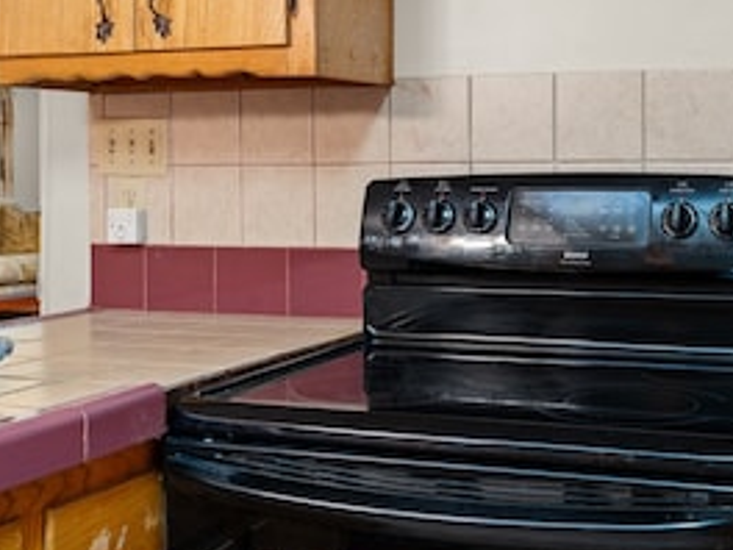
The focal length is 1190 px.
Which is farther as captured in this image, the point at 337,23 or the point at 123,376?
the point at 337,23

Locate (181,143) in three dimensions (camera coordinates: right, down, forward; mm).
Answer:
(-347, -252, 2294)

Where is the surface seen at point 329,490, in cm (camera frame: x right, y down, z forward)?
(-4, 24, 139)

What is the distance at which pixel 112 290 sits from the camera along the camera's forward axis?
2.38 meters

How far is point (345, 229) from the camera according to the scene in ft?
7.08

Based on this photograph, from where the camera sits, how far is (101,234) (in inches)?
93.6

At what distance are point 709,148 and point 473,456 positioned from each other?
2.65 ft

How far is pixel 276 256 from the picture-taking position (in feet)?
7.28

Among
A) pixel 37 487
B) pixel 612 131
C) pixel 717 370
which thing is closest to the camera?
pixel 37 487

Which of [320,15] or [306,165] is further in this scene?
[306,165]

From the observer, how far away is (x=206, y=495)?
58.7 inches

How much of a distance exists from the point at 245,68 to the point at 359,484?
2.45ft

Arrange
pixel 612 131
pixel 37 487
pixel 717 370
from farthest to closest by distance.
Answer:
pixel 612 131 → pixel 717 370 → pixel 37 487

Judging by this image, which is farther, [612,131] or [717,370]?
[612,131]

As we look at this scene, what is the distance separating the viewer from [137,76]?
1.94m

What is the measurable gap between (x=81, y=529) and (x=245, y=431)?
0.68 ft

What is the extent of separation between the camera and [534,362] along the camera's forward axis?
1773 mm

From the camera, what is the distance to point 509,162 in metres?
2.02

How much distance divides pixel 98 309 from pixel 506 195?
93cm

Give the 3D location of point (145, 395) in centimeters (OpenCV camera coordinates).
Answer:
(-26, 14, 150)

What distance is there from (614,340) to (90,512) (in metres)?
0.77

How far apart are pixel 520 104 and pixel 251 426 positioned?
0.83 meters

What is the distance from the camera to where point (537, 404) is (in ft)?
4.79
